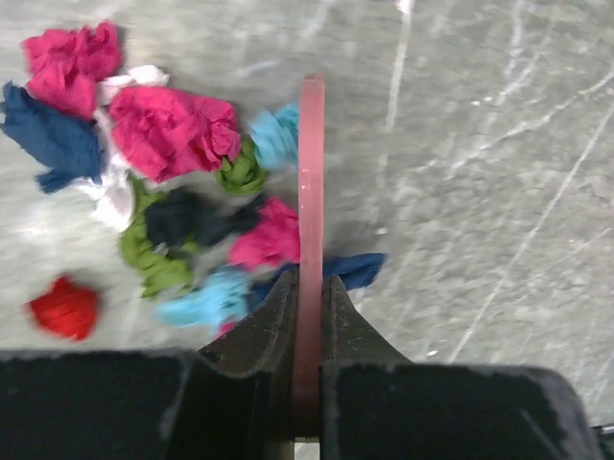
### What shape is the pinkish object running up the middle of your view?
Long, thin and straight

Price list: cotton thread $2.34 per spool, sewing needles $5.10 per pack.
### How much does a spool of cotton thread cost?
$2.34

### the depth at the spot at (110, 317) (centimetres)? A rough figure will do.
Depth: 30 cm.

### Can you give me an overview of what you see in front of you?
I'm looking down at a grey, marble-like surface with pale streaks. Crumpled pieces of cloth in pink, navy, green, light blue, white and red are gathered on the left and toward the middle. My dark gripper is at the bottom, with a long pinkish stick-like object extending up from it.

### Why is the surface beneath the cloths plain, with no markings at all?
It isn't plain; it has pale streaks running across it.

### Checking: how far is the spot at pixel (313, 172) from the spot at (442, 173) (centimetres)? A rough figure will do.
Close to 23 cm.

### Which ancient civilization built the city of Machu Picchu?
The Inca

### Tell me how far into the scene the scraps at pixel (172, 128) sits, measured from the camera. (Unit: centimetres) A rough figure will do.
That's 24 cm.

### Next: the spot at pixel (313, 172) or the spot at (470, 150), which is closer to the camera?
The spot at pixel (313, 172) sits closer.

